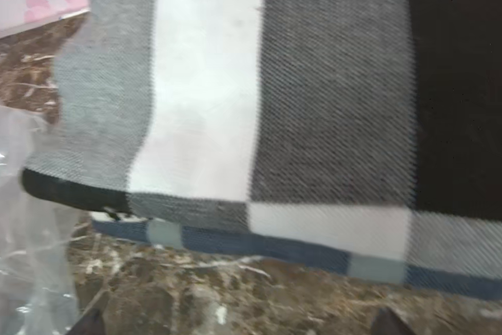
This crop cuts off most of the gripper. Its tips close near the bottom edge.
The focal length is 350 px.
What's the left-right and up-down distance between where the gripper is pointing and the plaid blanket at (298, 76)?
A) 3.4cm right, then 2.8cm up
B) 3.4cm left, then 2.8cm up
C) 3.4cm left, then 2.8cm down
D) 3.4cm right, then 2.8cm down
A
how far ahead of the gripper tips is the plaid blanket at (298, 76) along its axis
A) 20.8cm
B) 12.4cm
C) 58.3cm
D) 34.8cm
B
